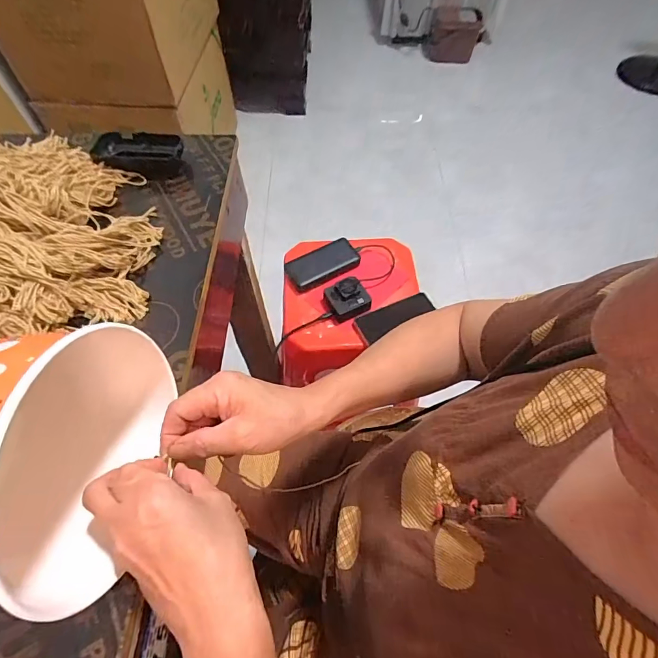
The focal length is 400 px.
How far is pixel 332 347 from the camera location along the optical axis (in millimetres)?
777

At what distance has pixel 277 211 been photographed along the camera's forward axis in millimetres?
1894

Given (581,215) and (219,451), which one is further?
(581,215)

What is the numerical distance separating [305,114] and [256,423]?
2.167 meters

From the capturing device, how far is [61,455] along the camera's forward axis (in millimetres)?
323

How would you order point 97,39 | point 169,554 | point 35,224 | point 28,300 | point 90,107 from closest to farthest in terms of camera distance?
point 169,554, point 28,300, point 35,224, point 97,39, point 90,107

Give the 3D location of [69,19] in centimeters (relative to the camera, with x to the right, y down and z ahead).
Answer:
(-60.0, -71.5, 91.9)

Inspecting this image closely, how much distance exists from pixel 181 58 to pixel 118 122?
1.008ft

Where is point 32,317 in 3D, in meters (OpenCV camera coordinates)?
(-0.271, -0.010, 0.363)

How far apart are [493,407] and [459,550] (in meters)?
0.099

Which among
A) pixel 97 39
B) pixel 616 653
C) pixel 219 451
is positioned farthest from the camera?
pixel 97 39

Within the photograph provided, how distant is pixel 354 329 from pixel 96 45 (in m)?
0.974

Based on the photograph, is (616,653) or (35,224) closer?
(616,653)

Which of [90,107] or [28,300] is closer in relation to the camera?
[28,300]

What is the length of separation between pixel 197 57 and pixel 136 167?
116.5 centimetres

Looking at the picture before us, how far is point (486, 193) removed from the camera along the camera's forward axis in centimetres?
219.0

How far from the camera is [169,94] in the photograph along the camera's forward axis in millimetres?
1181

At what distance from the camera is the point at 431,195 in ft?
7.022

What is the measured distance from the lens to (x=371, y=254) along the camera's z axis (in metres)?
0.888

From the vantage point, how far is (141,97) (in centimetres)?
116.7

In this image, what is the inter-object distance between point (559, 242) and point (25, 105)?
6.262 ft

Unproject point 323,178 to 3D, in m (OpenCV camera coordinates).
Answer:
(-0.027, -0.738, 1.957)

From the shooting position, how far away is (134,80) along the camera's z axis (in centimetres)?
111.4
